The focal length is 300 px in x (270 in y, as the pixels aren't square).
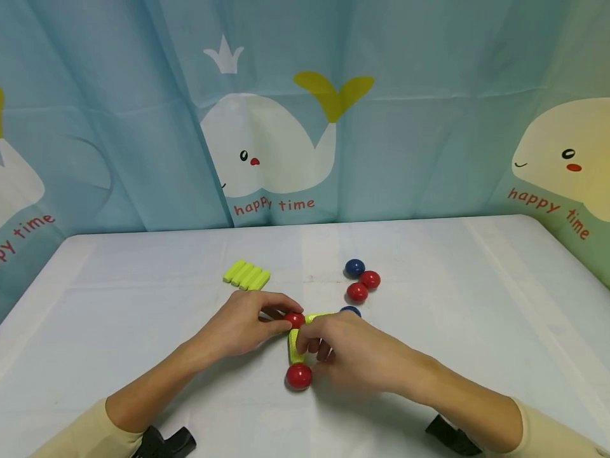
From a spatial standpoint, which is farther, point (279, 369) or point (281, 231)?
point (281, 231)

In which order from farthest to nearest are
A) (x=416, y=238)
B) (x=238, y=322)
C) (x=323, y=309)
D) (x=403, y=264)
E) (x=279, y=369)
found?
1. (x=416, y=238)
2. (x=403, y=264)
3. (x=323, y=309)
4. (x=279, y=369)
5. (x=238, y=322)

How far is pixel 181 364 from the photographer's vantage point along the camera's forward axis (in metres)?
0.319

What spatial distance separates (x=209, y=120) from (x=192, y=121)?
42 mm

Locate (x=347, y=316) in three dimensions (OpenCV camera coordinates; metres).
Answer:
(0.047, 0.108, 0.338)

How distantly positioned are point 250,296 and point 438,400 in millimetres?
235

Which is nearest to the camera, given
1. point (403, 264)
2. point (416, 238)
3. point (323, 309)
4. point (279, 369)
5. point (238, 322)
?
point (238, 322)

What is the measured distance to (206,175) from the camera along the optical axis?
54.2 centimetres

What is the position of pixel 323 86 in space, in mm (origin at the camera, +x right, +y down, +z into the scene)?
(28, -235, 448)

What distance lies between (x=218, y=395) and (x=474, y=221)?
62.6 cm

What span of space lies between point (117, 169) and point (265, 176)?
0.861 ft

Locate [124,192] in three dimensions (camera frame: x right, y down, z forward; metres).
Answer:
(-0.345, -0.076, 0.565)

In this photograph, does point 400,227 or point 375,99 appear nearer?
point 375,99

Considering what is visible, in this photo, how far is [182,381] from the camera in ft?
1.044

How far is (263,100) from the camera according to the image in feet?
1.540

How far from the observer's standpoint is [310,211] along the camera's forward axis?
25.43 inches

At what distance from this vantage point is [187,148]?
50.0cm

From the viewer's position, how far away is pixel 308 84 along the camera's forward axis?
0.447 meters

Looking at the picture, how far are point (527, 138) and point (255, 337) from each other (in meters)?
0.619

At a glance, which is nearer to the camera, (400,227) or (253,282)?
(253,282)

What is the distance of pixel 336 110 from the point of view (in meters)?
0.480

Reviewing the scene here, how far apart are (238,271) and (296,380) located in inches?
8.80

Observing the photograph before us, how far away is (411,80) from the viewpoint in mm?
426
